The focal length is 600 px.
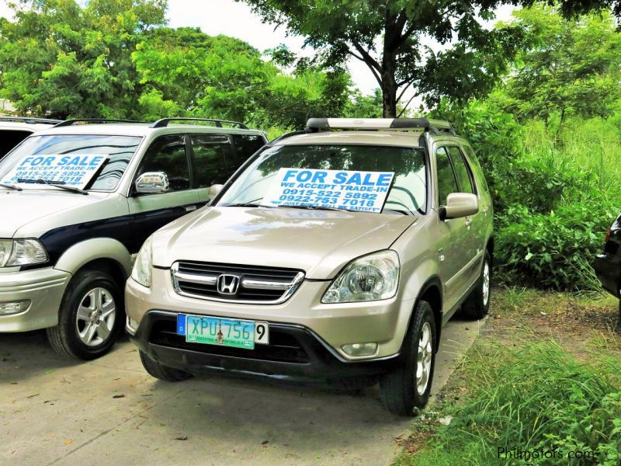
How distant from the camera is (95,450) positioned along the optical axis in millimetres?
3254

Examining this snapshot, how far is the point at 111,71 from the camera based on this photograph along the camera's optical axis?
2467 centimetres

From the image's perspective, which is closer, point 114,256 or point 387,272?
point 387,272

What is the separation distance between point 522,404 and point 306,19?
5558 millimetres

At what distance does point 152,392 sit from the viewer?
406 cm

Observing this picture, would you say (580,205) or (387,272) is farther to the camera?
(580,205)

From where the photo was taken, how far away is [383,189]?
13.3 feet

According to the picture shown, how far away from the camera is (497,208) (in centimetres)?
863

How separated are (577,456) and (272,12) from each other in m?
7.27

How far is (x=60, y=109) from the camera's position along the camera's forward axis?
76.7 feet

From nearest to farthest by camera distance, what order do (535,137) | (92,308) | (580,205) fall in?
(92,308) → (580,205) → (535,137)

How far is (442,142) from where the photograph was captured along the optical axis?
4.74m

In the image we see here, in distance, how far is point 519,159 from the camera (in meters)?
8.65

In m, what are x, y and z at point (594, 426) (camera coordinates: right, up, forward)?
(1.28, -0.87, 2.72)

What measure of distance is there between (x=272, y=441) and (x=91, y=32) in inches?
962

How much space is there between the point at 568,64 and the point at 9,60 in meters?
20.9

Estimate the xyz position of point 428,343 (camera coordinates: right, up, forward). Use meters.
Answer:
(0.72, -0.68, 3.71)

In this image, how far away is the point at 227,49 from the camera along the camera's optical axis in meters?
10.8

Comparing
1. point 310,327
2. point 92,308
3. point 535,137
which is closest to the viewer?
point 310,327

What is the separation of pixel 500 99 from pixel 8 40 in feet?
67.1

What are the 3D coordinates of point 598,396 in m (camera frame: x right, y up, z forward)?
(1.40, -0.79, 2.92)

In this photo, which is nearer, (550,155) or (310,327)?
(310,327)

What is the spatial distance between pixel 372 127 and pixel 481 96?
3.86m
